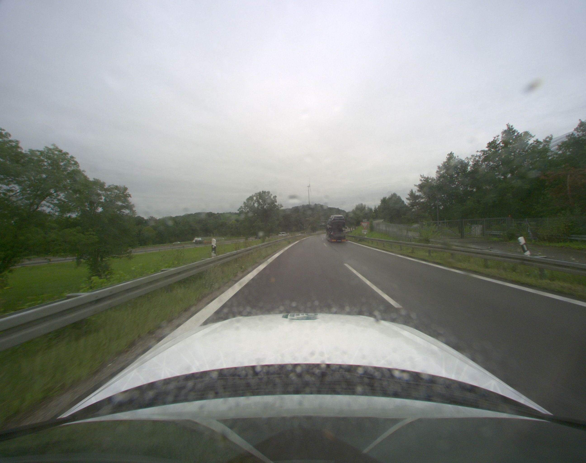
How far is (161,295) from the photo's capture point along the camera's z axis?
4764 mm

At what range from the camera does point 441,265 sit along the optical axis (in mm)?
9688

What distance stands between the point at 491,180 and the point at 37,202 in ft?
161

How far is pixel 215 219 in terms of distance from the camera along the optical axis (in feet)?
23.6

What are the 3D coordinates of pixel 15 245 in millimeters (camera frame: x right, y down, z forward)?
(-23053, 1198, 17917)

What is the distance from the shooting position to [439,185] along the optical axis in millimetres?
35983

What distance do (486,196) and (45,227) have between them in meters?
51.1

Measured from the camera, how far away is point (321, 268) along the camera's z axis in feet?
30.3

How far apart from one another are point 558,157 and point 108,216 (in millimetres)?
55472

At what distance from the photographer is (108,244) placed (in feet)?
91.2

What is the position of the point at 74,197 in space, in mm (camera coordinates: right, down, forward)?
(-22834, -3313, 22451)

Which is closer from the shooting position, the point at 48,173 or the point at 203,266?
the point at 203,266

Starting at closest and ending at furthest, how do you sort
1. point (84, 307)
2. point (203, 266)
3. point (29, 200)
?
point (84, 307)
point (203, 266)
point (29, 200)

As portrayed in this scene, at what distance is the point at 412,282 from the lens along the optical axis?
651 centimetres

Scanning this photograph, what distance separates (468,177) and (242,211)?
43.8 metres

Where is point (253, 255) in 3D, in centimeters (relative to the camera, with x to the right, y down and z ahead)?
(-227, 130, 1131)

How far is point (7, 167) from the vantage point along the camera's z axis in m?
17.4

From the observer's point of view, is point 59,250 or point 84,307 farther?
point 59,250

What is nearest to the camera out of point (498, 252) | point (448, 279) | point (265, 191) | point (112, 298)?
point (112, 298)

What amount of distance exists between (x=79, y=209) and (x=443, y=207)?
172 feet

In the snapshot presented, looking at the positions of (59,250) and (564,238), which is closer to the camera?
(564,238)

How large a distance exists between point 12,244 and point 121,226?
10.9 metres

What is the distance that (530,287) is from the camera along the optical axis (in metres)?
6.51
